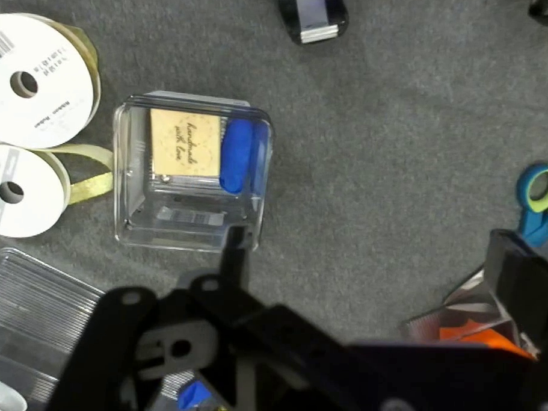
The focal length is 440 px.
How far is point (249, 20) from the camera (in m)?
0.35
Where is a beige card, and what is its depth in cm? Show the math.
Pixel: (185, 132)
Endpoints: (152, 141), (220, 143)
Apparent span = sqrt((220 - 152)^2 + (143 - 141)^2) = 68 px
Actual span: about 5.1 cm
Depth = focal length * actual span / apparent span = 440 * 5.1 / 68 = 33.0 cm
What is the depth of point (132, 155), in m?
0.34
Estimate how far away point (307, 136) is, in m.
0.39
